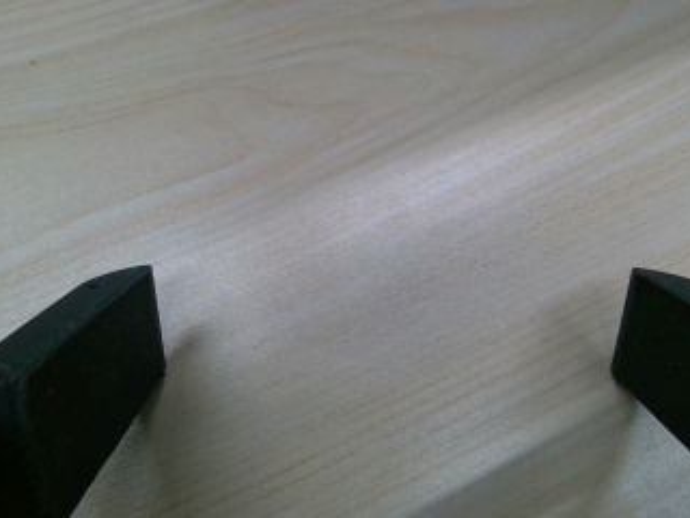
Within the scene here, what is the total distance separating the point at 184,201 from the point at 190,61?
66 millimetres

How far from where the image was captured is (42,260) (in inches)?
5.81

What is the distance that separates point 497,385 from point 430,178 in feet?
0.233

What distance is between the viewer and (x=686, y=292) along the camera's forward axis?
0.273 feet

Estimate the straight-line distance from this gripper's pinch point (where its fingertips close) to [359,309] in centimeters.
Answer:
2.9

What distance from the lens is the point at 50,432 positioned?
0.065 metres

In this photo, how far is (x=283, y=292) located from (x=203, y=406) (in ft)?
0.130

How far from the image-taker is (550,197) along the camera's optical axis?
0.157 metres

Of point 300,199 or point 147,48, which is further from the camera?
point 147,48

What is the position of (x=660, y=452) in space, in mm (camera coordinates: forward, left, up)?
(124, -85, -52)

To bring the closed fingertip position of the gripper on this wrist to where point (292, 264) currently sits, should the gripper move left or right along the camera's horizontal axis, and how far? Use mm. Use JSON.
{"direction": "left", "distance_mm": 26}

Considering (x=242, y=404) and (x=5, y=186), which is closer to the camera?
(x=242, y=404)

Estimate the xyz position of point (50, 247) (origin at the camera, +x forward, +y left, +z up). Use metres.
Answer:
(0.150, 0.095, 0.004)

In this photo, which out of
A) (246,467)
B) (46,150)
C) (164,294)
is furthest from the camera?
(46,150)

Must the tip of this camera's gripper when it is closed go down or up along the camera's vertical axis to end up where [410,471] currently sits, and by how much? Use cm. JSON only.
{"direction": "down", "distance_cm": 4.8}

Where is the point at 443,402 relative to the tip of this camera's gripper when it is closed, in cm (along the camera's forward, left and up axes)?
(1.6, -1.8, -3.2)

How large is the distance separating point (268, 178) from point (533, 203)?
0.090 meters

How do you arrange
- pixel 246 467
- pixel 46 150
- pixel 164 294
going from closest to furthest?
pixel 246 467, pixel 164 294, pixel 46 150

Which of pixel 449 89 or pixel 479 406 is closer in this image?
pixel 479 406

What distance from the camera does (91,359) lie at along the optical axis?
7.5 centimetres

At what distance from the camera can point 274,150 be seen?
6.54 inches

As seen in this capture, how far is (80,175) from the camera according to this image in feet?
0.530

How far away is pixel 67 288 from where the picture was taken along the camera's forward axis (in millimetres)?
144

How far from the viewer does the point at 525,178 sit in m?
0.161

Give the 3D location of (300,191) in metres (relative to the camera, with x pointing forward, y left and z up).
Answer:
(0.159, 0.015, 0.023)
